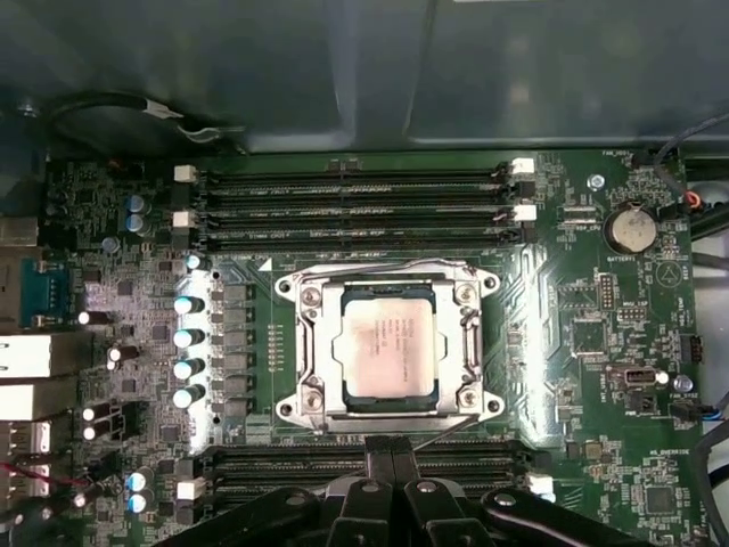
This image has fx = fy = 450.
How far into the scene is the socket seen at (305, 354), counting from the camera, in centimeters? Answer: It's roughly 20.4 cm from the lens.
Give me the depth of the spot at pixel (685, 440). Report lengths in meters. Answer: 0.204 m from the camera.
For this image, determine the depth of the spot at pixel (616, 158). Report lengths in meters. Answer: I'd estimate 0.213 m.
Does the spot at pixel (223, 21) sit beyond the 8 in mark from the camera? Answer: No
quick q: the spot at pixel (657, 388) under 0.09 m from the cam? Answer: No
